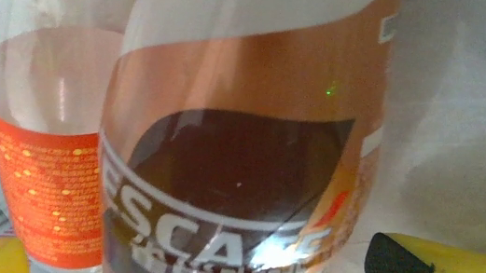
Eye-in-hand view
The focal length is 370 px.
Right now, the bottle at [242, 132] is 2 in from the gripper tips.
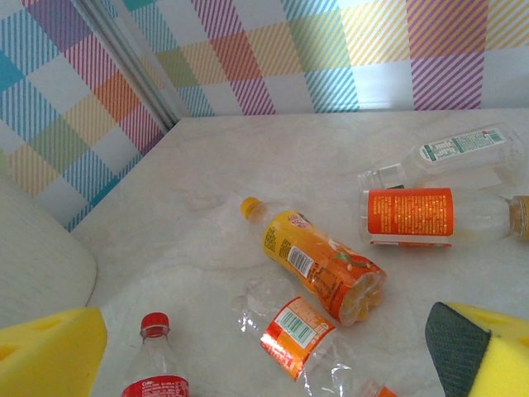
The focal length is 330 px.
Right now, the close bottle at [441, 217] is 10 in from the gripper tips.
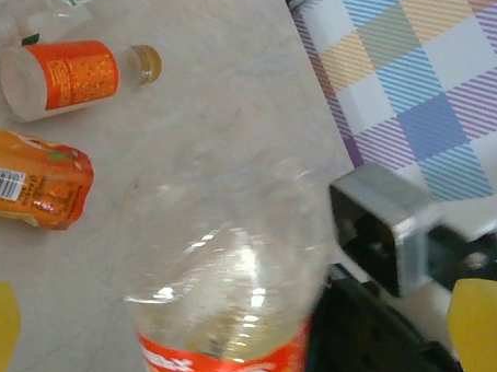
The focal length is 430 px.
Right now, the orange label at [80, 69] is 12 in from the gripper tips.
